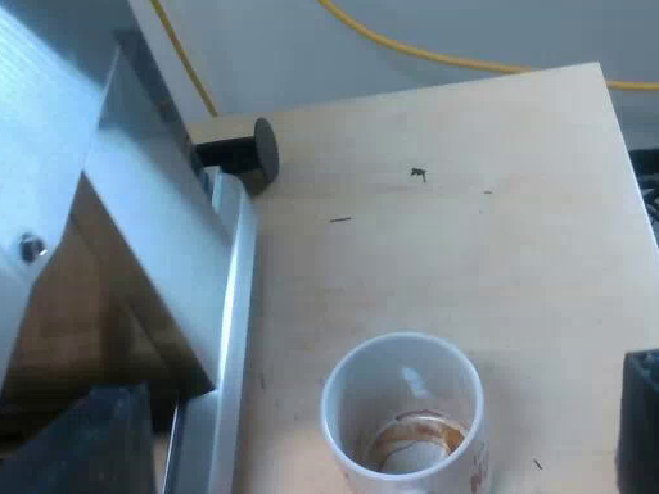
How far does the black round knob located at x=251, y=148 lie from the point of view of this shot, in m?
0.608 m.
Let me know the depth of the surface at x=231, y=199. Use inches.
21.6 in.
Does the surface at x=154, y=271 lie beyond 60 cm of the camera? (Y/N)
N.
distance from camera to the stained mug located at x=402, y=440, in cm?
45.9 cm.
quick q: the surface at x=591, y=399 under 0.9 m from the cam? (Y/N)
Y.
